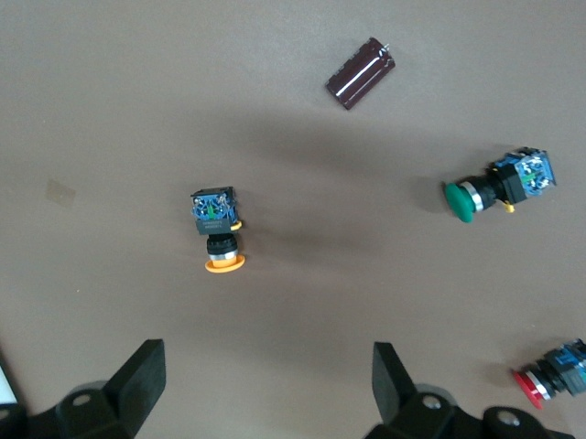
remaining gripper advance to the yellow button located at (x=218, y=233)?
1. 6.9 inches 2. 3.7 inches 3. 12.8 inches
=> 1.
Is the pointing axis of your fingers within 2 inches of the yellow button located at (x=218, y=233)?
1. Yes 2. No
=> 2.
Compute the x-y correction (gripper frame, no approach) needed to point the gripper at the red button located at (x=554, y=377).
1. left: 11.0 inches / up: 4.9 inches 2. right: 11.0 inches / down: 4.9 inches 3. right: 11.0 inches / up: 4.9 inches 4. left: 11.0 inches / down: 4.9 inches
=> 2.
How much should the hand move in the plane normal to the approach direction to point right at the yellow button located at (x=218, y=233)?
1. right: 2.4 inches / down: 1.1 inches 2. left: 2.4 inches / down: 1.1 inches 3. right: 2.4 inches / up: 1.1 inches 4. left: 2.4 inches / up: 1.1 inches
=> 4.
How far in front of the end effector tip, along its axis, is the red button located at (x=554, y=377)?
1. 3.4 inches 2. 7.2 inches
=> 2.
